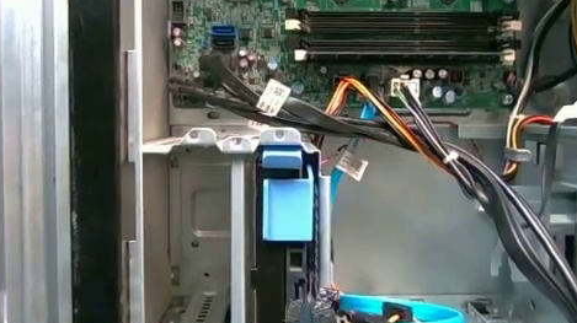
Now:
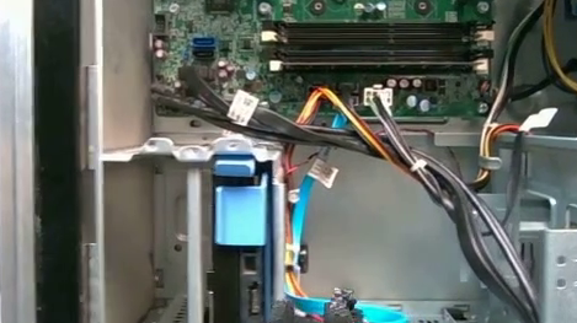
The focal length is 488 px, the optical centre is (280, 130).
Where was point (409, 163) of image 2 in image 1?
[441, 155]
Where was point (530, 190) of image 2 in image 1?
[564, 183]
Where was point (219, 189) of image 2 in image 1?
[266, 182]
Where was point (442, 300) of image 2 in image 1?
[463, 294]
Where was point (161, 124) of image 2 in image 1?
[177, 116]
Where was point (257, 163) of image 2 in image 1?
[305, 155]
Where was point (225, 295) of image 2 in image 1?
[270, 293]
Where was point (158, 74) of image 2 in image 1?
[175, 63]
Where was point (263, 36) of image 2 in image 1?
[287, 24]
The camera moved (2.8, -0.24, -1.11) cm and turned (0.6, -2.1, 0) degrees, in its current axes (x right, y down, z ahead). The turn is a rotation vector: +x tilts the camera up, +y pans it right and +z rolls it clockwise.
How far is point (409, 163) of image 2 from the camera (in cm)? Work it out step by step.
Match in image 1: (441, 155)
Lens distortion: small
With the camera's turn undone = (441, 155) rotated by (-0.6, 2.1, 0) degrees = (461, 160)
Shift in x = 461 − 409 = 52 px
Pixels from centre = 461 − 280 = 181 px
Depth = (focal length × move right − pixels from centre × move ahead) / shift = (488 × 2.8 − 181 × (-1.11)) / 52 = (1366.4 − (-200.91)) / 52 = 1567.31 / 52 = 30.1 cm
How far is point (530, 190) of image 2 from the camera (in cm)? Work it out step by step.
Match in image 1: (564, 183)
Lens distortion: small
With the camera's turn undone = (564, 183) rotated by (-0.6, 2.1, 0) degrees = (589, 189)
Shift in x = 589 − 530 = 59 px
Pixels from centre = 589 − 280 = 309 px
Depth = (focal length × move right − pixels from centre × move ahead) / shift = (488 × 2.8 − 309 × (-1.11)) / 59 = (1366.4 − (-342.99)) / 59 = 1709.39 / 59 = 29.0 cm
